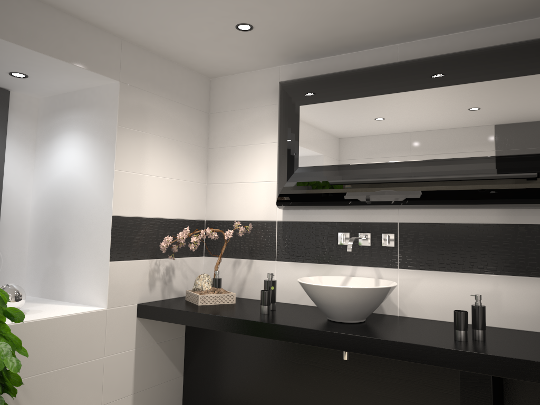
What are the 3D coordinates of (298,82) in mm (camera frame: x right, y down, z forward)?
(188, -689, 3063)

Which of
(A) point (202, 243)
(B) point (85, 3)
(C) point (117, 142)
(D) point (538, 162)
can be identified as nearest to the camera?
(D) point (538, 162)

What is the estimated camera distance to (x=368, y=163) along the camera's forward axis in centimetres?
271

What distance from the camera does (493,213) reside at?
258 cm

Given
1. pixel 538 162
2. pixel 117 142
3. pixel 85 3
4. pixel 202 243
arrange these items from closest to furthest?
pixel 538 162 → pixel 85 3 → pixel 117 142 → pixel 202 243

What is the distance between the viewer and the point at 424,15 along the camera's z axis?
2.55 meters

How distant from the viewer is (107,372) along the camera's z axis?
2792 mm

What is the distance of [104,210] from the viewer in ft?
9.50

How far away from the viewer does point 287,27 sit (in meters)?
2.75

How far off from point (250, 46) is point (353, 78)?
0.72 m

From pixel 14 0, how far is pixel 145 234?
152 cm

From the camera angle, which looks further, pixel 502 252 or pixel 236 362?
pixel 236 362

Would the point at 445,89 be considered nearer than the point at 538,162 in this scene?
No

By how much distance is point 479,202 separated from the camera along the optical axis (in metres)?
2.49

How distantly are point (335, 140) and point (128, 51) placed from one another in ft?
4.72

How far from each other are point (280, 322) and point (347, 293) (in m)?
0.40

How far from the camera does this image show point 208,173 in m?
3.65

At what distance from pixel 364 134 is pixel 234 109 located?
1.20 m

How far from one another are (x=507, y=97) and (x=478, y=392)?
4.62 ft

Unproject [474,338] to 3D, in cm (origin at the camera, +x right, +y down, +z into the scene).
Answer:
(96, 71, 220)

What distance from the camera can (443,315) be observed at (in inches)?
105

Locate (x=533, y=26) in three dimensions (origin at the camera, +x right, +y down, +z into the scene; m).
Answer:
(1.44, -0.88, 2.56)

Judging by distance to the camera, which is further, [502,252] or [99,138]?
[99,138]
